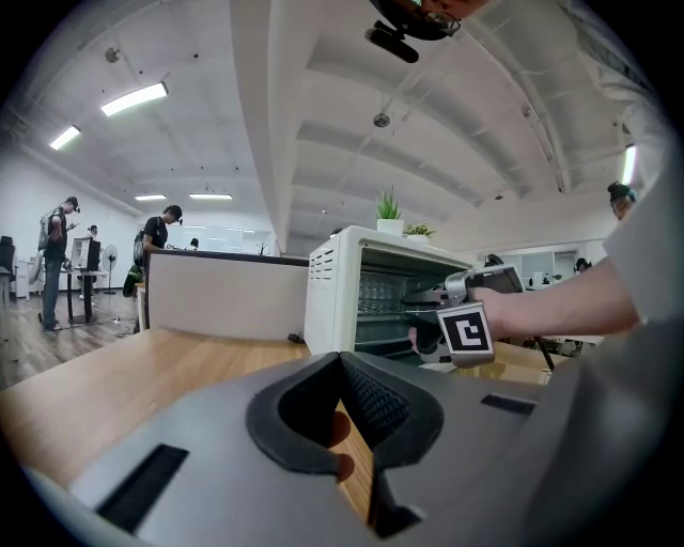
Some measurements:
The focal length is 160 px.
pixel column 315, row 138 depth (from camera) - 259.4 centimeters
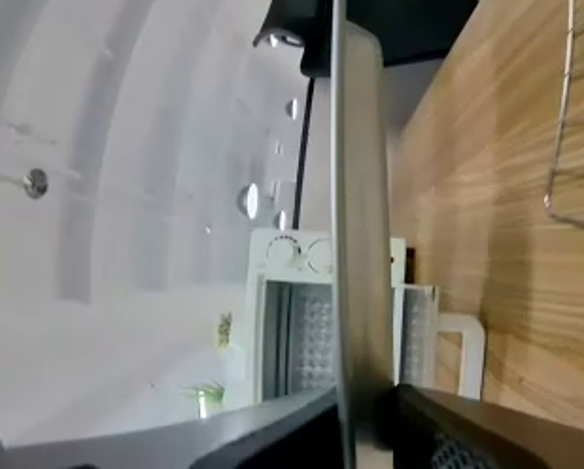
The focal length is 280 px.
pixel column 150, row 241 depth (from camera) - 432.7 centimeters
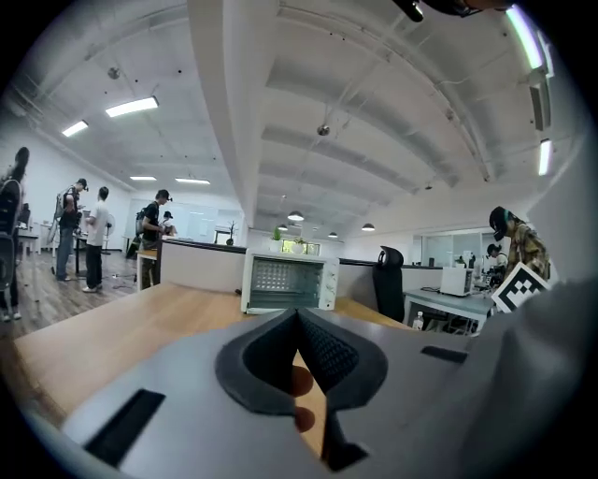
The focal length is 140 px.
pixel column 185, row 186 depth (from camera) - 436.5 centimeters
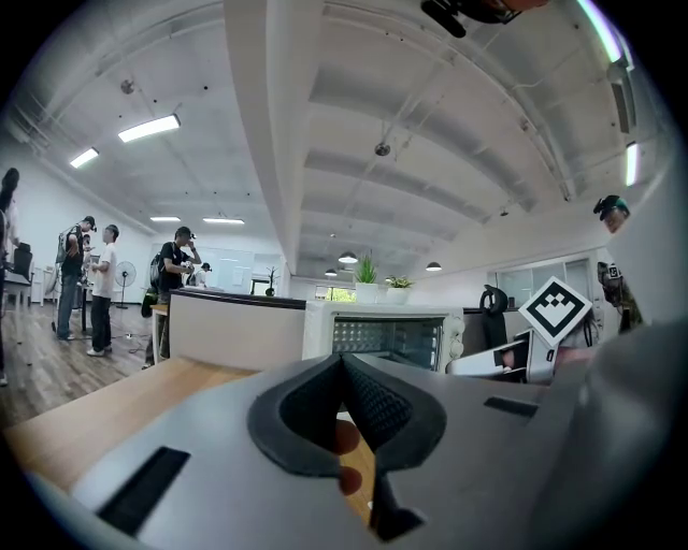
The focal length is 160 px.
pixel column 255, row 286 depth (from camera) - 466.6 centimeters
